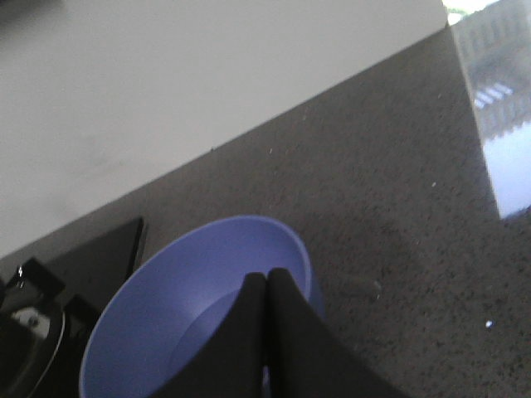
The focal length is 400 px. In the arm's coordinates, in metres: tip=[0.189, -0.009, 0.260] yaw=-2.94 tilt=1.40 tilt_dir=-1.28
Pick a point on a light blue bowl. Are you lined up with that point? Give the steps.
Light blue bowl: at (190, 298)
Spot straight below the gripper: below the picture
Offset right in the picture ≈ -0.117 m
Offset up in the picture ≈ 0.136 m
Picture right, in the arm's axes = (cos(yaw), sin(yaw)) = (cos(-2.94), sin(-2.94)) = (-0.980, -0.200)
Picture up, in the arm's axes = (-sin(yaw), cos(yaw)) = (0.200, -0.980)
Move = offset right · picture right + offset up · picture up = -0.117 · (-0.980, -0.200) + 0.136 · (0.200, -0.980) = (0.142, -0.110) m
Target = tip + move = (0.189, -0.009) + (0.142, -0.110) = (0.331, -0.119) m
Length of the move = √(0.142² + (-0.110)²) = 0.180 m
Lined up (within 0.02 m)? 0.180 ≥ 0.02, so no
